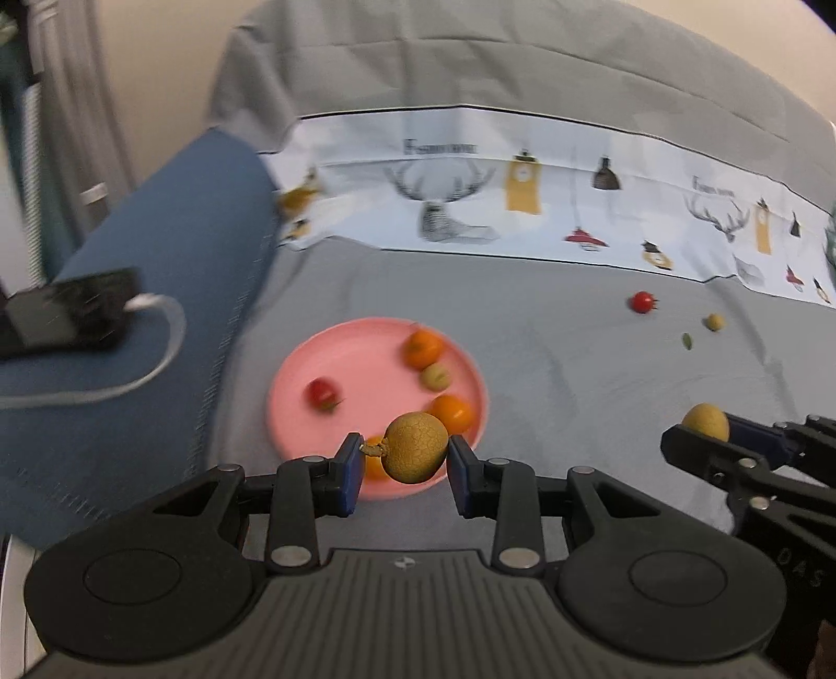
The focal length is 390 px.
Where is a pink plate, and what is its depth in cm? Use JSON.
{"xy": [358, 354], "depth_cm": 40.6}
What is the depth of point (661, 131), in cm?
56.0
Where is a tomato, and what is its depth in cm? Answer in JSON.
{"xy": [323, 395], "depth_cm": 34.9}
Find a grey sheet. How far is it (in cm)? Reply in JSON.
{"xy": [588, 380], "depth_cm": 39.9}
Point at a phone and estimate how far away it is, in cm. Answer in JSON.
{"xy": [82, 312], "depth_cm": 21.4}
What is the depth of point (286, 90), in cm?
50.5
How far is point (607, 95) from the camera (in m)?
0.53
